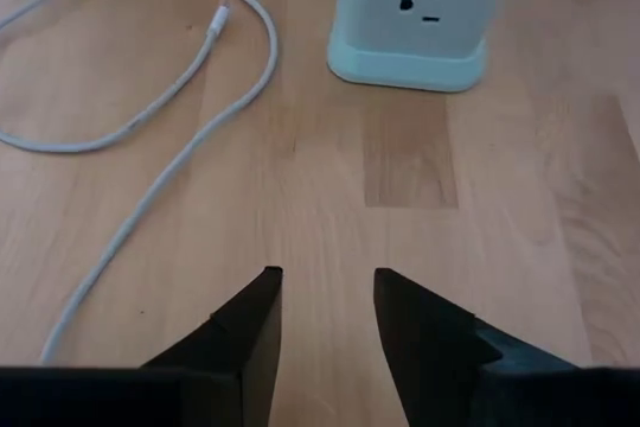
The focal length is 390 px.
the charger block at (407, 43) side-to-side offset	0.047 m right.
the charger block at (407, 43) distance from viewpoint	0.187 m.
